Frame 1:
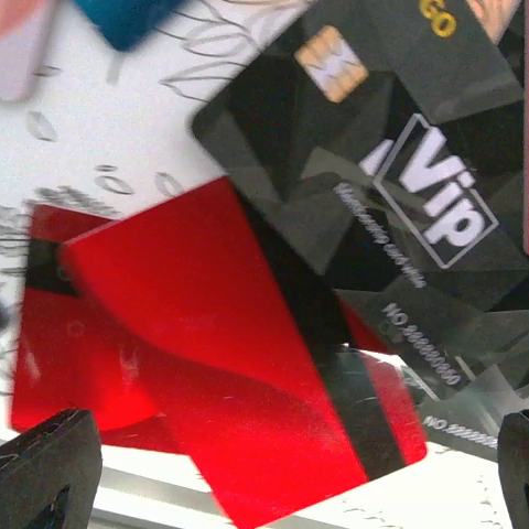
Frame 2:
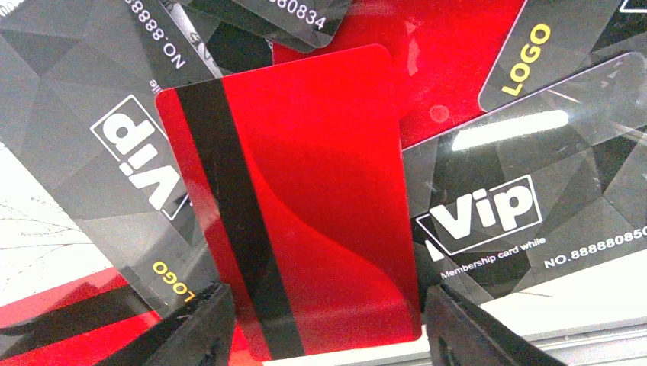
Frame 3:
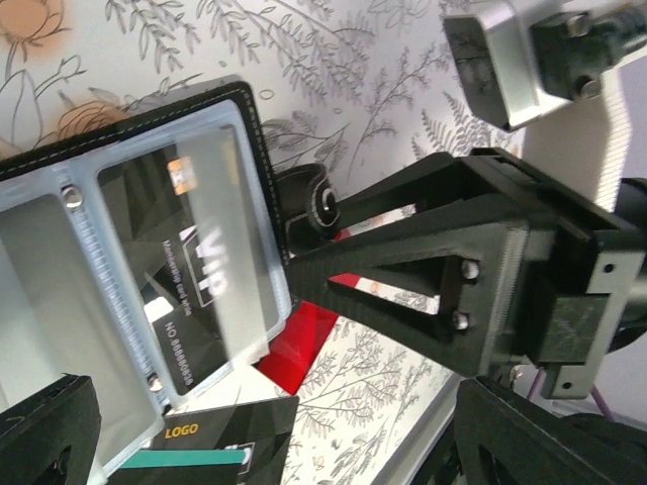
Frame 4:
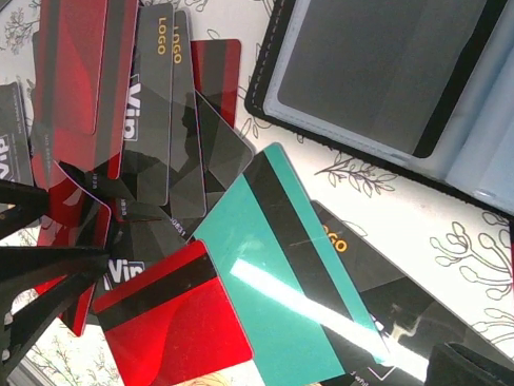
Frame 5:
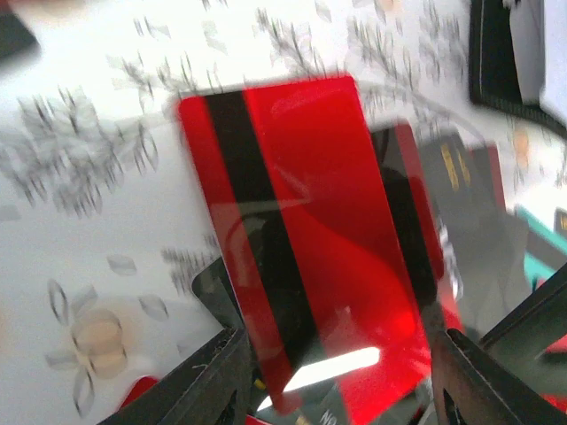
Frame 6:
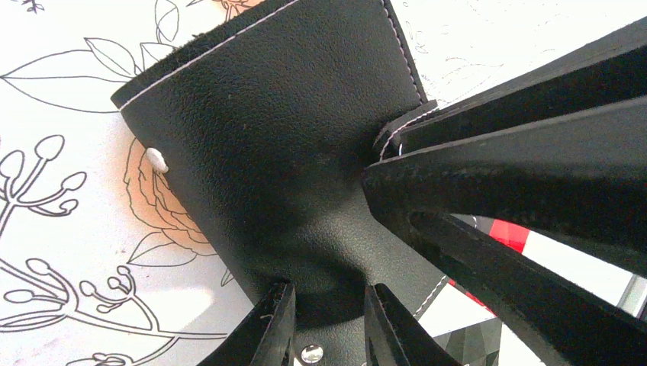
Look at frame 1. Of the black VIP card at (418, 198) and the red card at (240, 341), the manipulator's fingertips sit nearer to the red card.
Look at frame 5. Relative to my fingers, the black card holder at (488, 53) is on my right.
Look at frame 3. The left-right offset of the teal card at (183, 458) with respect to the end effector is 0.038 meters left.
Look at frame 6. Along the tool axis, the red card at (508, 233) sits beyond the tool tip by 0.074 meters.
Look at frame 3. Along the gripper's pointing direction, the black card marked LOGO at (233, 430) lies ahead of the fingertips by 0.069 meters.
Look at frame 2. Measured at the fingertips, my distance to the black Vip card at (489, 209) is 0.050 meters.
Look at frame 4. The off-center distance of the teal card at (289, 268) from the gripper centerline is 0.026 meters right.
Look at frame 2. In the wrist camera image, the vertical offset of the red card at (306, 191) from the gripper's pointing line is 0.035 meters up.
